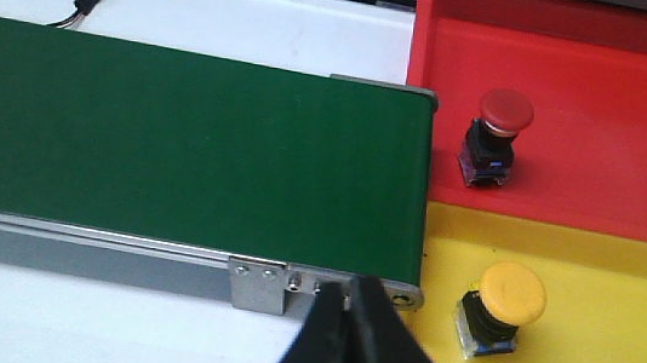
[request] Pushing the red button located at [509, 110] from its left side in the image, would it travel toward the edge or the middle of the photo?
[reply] the edge
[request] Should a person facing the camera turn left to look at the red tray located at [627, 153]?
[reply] yes
